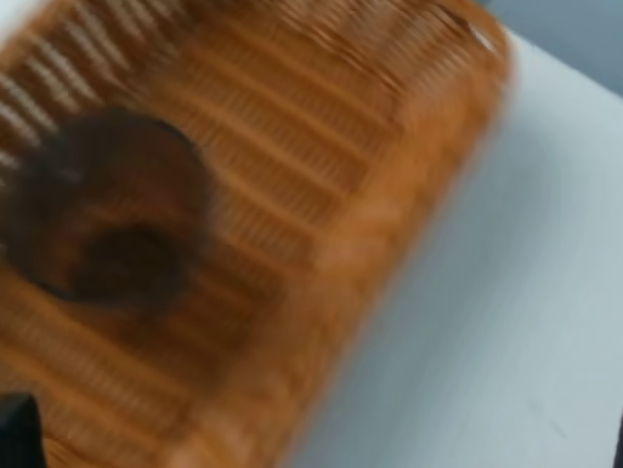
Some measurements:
**Compare pixel (x=228, y=110) with pixel (x=602, y=23): which one is closer to the camera?**
pixel (x=228, y=110)

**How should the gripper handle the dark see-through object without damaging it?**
Grip it gently by its sides, since it may be breakable.

**What's the depth to the blurred cup located at (x=108, y=226)? Use centimetres.**
33.4

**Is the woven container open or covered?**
It is open at the top, with no lid over it.

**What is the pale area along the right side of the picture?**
It is a plain white surface, like a tabletop.

**With pixel (x=474, y=122) as zero, what's the depth of pixel (x=260, y=67)? Use centimetres.**
5.7

